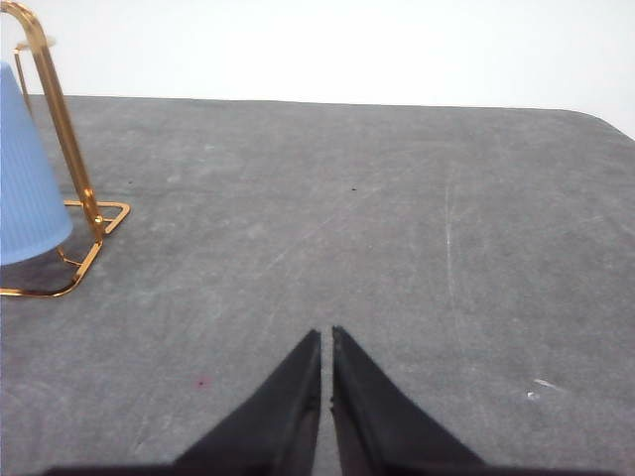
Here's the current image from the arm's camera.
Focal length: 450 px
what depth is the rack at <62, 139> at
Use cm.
31.0 centimeters

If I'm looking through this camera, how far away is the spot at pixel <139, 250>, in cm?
35.7 centimeters

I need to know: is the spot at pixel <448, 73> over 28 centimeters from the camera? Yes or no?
yes

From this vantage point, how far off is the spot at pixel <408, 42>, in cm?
64.3 centimeters

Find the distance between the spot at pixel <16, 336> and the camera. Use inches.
10.9 inches

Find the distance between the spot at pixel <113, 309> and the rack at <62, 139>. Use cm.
12.3 centimeters

